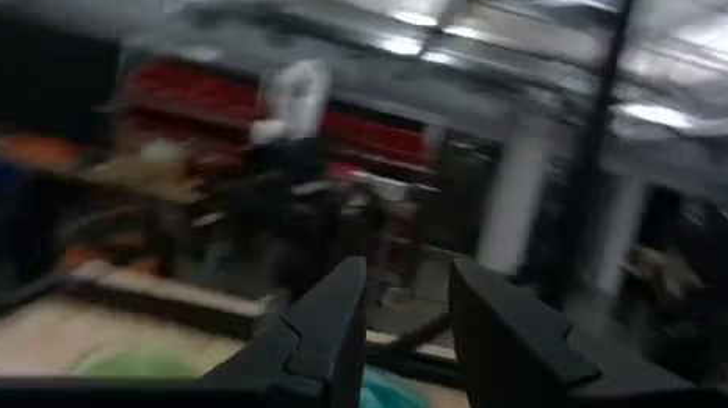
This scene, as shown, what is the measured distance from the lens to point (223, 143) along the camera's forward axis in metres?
3.478

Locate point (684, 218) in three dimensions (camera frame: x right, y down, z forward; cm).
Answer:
(279.6, 12.2, 435.1)

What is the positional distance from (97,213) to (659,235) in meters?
4.351

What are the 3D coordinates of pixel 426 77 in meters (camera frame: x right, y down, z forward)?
(0.515, -1.043, 4.152)

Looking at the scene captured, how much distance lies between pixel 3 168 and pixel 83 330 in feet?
7.931

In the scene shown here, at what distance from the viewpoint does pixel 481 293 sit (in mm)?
87

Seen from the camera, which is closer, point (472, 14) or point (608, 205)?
point (472, 14)

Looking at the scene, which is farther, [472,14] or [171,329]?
[472,14]

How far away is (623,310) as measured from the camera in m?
4.274

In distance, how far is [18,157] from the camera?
8.376 ft

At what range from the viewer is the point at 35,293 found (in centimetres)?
68.1

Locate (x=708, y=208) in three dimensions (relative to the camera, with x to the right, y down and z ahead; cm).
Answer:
(298.6, 4.0, 432.2)

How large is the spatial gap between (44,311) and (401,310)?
3035 mm

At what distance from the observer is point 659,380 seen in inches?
2.32

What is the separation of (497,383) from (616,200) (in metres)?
4.890

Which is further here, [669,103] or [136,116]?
[669,103]

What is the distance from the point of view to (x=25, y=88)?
3217 millimetres

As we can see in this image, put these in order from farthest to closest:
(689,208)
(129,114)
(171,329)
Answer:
1. (689,208)
2. (129,114)
3. (171,329)

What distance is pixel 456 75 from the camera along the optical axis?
4.179m

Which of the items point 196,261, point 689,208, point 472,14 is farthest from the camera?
point 689,208

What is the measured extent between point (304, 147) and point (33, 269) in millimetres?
2608

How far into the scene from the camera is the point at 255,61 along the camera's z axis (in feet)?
13.114

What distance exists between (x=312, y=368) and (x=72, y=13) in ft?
14.836
